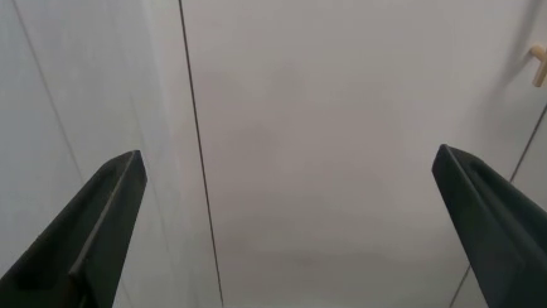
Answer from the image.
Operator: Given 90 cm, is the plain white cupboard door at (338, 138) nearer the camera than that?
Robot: yep
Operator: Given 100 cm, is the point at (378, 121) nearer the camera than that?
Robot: yep
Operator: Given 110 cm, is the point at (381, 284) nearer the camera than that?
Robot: yep
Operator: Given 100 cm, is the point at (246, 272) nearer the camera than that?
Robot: yep
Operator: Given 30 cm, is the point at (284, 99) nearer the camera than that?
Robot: nope
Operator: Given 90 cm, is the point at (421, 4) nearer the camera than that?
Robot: yep
